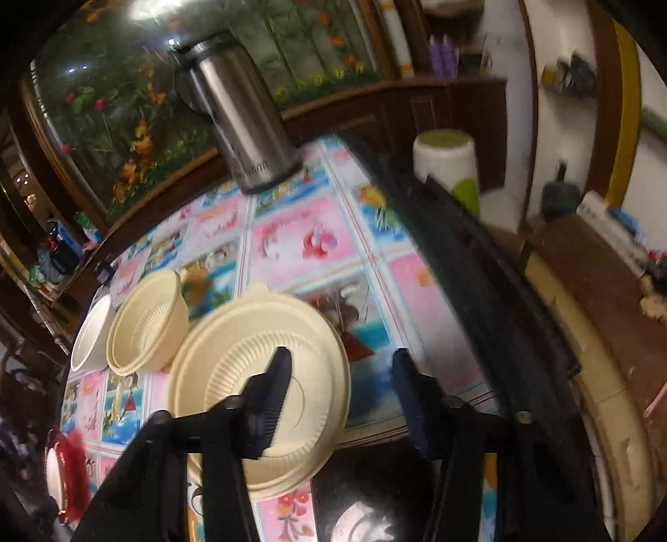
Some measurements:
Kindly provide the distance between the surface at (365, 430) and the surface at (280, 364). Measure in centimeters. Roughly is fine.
9
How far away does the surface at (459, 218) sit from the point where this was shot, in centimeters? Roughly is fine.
24
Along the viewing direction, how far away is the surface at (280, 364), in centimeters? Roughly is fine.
11
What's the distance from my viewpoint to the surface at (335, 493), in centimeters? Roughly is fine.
12
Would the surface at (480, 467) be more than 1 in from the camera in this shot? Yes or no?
Yes
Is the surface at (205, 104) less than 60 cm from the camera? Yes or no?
Yes
